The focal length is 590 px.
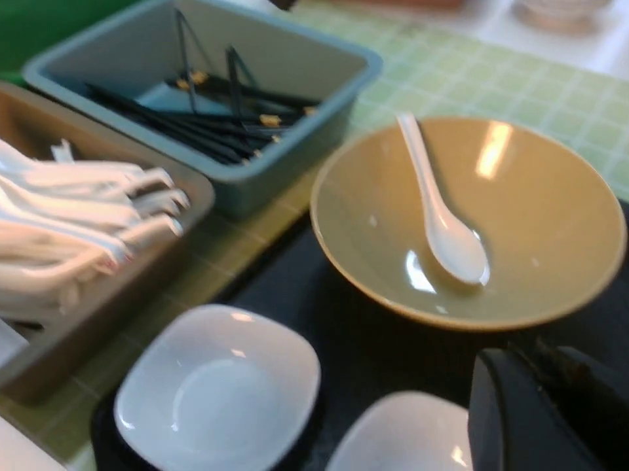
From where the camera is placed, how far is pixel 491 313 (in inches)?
18.12

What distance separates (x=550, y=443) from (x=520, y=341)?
39.3cm

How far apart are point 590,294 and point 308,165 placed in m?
0.302

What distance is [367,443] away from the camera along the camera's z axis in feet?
1.250

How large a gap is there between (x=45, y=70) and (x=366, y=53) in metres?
0.322

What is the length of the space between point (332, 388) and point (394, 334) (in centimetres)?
6.7

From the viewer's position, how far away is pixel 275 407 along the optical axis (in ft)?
1.367

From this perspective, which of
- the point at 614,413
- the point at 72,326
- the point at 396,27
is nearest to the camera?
the point at 614,413

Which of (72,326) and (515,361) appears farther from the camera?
(72,326)

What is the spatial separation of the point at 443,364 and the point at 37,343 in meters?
0.281

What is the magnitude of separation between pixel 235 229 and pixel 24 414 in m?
0.232

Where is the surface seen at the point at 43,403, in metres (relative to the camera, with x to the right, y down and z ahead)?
(-0.202, 0.126, 0.437)

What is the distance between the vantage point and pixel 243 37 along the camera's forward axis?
668 mm

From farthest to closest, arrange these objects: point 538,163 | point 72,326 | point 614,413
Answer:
point 538,163 → point 72,326 → point 614,413

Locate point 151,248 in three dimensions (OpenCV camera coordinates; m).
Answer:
(-0.117, 0.010, 0.421)

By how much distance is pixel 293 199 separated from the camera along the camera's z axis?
58.1 centimetres

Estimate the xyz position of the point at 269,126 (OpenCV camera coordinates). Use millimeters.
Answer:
(-45, -108, 588)

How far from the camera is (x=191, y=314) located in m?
0.443

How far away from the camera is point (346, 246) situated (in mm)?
459

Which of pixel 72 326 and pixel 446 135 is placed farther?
pixel 446 135

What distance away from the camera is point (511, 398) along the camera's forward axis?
3.74 inches

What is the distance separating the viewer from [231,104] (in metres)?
0.652
